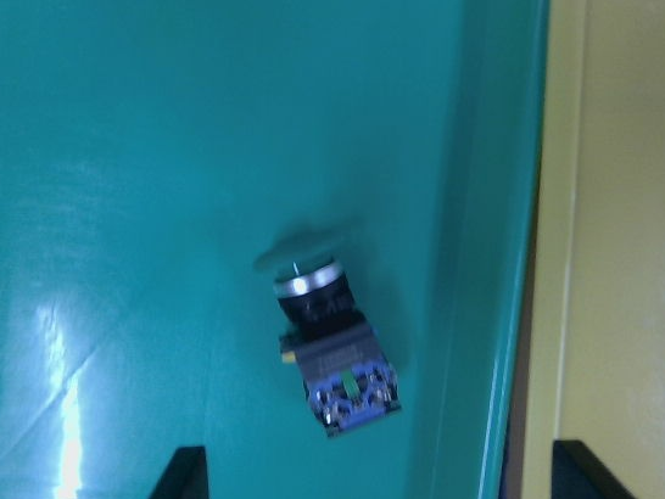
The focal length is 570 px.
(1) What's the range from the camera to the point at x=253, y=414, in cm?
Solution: 25.0 centimetres
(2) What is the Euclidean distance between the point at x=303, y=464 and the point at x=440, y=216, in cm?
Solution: 12.7 centimetres
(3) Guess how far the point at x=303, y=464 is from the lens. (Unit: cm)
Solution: 25.3 centimetres
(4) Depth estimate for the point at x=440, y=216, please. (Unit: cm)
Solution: 25.1 centimetres
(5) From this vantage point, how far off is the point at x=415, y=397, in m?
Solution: 0.255 metres
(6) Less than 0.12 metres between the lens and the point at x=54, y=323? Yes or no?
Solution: no
